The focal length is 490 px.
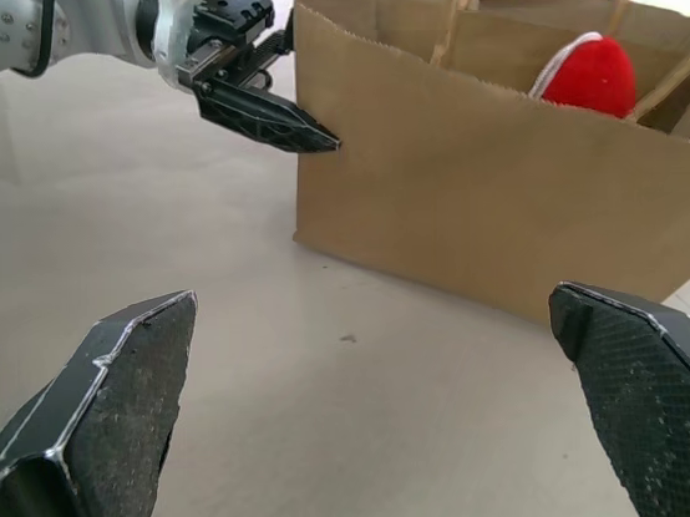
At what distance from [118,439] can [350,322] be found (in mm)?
224

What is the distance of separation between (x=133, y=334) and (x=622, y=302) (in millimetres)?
79

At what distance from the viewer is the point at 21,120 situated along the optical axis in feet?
1.23

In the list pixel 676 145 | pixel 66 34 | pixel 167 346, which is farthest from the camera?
pixel 66 34

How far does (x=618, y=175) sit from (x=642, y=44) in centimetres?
10.2

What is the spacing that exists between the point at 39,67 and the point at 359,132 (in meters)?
0.19

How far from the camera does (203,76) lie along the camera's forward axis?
24.7cm

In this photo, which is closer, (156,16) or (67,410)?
(67,410)

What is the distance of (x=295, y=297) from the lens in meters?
0.29

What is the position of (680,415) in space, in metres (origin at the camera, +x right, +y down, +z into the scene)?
(0.045, 0.021, 0.067)

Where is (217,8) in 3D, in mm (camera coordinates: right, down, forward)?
(-69, -135, 258)

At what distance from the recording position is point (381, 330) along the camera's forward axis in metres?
0.29

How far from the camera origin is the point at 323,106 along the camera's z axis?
23.9cm

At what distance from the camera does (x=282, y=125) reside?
0.816 feet

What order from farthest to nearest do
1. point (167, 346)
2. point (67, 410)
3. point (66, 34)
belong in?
point (66, 34) → point (167, 346) → point (67, 410)

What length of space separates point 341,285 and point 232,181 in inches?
4.56

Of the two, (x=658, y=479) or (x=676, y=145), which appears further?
(x=676, y=145)

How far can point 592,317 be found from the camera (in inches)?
3.52

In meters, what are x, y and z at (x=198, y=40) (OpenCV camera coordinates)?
(-0.078, -0.117, 0.256)

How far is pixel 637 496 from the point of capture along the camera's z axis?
3.03 inches

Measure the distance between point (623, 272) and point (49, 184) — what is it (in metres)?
0.36

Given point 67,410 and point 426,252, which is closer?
point 67,410

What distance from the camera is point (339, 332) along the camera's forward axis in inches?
11.15
